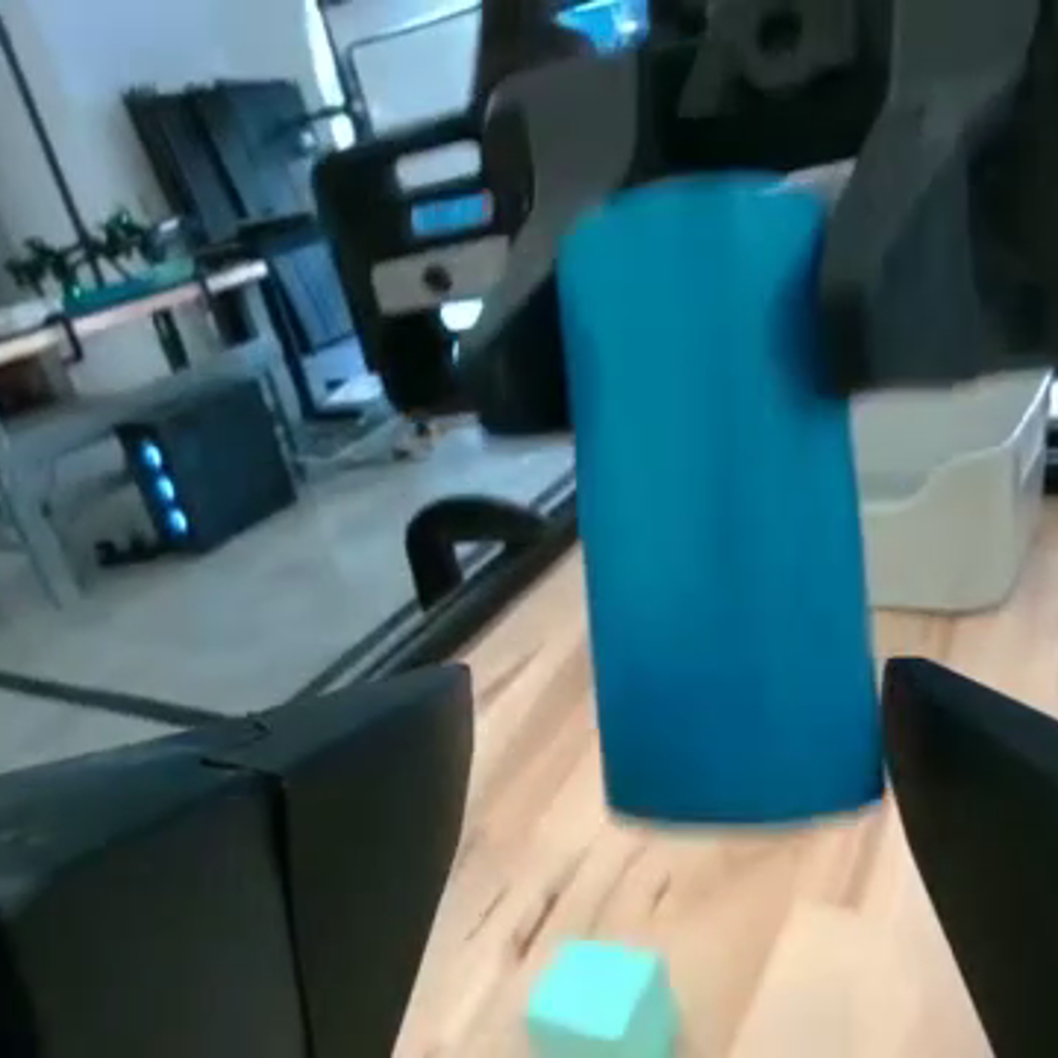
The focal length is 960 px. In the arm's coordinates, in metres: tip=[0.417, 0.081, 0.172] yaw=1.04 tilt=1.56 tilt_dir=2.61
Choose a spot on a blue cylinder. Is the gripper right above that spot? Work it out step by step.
Blue cylinder: at (715, 480)
Where the gripper would land: (673, 704)
Gap right in the image ≈ 0.008 m
Gap up in the image ≈ -0.006 m, ignoring height (the point only appears above the landing spot because of the viewpoint)
Image right, in the arm's axes = (cos(yaw), sin(yaw)) = (cos(1.04), sin(1.04)) = (0.506, 0.862)
Image up, in the arm's axes = (-sin(yaw), cos(yaw)) = (-0.862, 0.506)
Move = gap right · image right + gap up · image up = 0.008 · (0.506, 0.862) + (-0.006) · (-0.862, 0.506) = (0.009, 0.004) m
New position = tip + move = (0.417, 0.081) + (0.009, 0.004) = (0.426, 0.085) m
Length of the move = √(0.009² + 0.004²) = 0.010 m
Lined up (within 0.02 m)? 0.010 < 0.02, so yes
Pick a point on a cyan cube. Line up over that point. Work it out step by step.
Cyan cube: at (606, 1015)
Where the gripper would land: (673, 704)
Gap right in the image ≈ -0.033 m
Gap up in the image ≈ 0.098 m, ignoring height (the point only appears below the landing spot because of the viewpoint)
Image right, in the arm's axes = (cos(yaw), sin(yaw)) = (cos(1.04), sin(1.04)) = (0.506, 0.862)
Image up, in the arm's axes = (-sin(yaw), cos(yaw)) = (-0.862, 0.506)
Move = gap right · image right + gap up · image up = -0.033 · (0.506, 0.862) + 0.098 · (-0.862, 0.506) = (-0.101, 0.021) m
New position = tip + move = (0.417, 0.081) + (-0.101, 0.021) = (0.316, 0.102) m
Length of the move = √((-0.101)² + 0.021²) = 0.103 m
Already lined up (within 0.02 m)? 0.103 ≥ 0.02, so no
